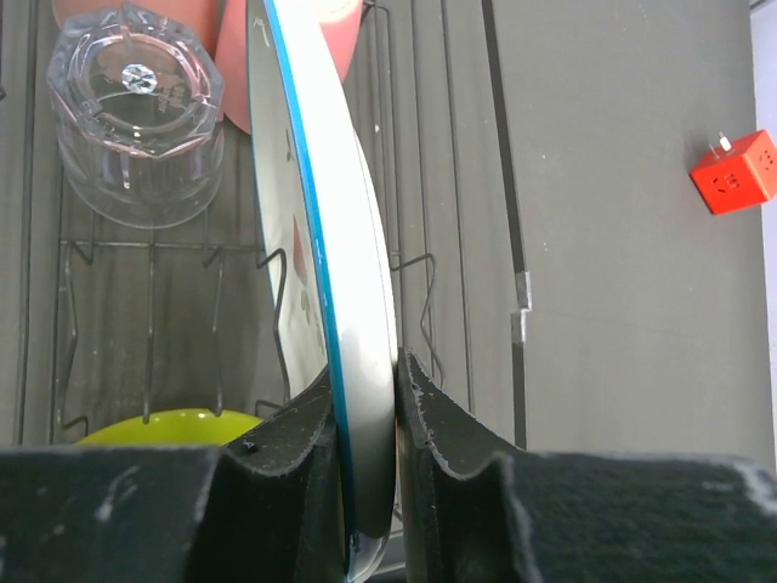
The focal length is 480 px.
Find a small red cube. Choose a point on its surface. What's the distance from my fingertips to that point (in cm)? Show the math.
Where the fingertips would meet: pixel (376, 360), depth ≈ 14.9 cm
Small red cube: pixel (735, 176), depth ≈ 49.7 cm
Forward = object depth - fingertip depth = 49.7 - 14.9 = 34.8 cm
Right of the fingertips ≈ 37.0 cm
Down from the fingertips ≈ -14.6 cm
Distance = sqrt(forward^2 + right^2 + down^2) = sqrt(34.8^2 + 37.0^2 + (-14.6)^2) = 52.9 cm
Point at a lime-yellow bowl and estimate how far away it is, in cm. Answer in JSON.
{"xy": [182, 425], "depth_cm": 26.3}
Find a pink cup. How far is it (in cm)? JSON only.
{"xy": [227, 60], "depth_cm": 26.4}
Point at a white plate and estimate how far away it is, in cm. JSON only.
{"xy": [322, 154], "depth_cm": 9.5}
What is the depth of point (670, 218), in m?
0.507
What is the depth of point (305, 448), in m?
0.075
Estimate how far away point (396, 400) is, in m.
0.109
